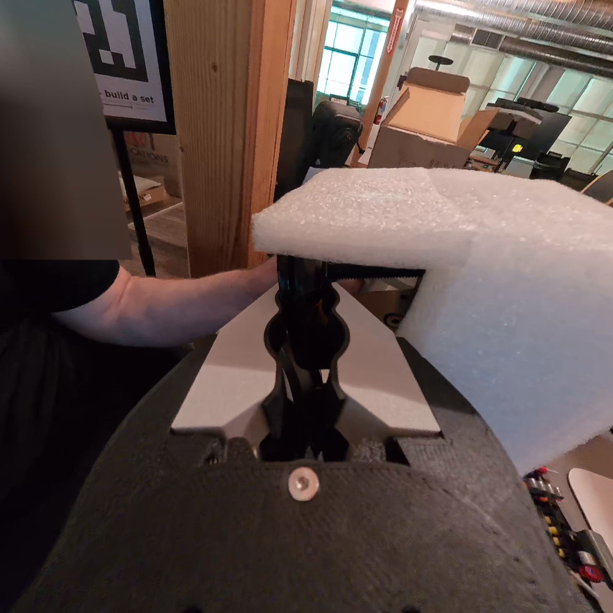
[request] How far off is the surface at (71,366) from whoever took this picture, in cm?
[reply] around 31.8 centimetres
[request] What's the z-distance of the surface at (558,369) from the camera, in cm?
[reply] around 7.8 centimetres
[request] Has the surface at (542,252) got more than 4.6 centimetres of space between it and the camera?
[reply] yes
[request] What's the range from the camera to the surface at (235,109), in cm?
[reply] around 48.4 centimetres
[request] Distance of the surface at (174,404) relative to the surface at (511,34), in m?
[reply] around 7.440 metres
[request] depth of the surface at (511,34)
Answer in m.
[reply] around 4.490 metres
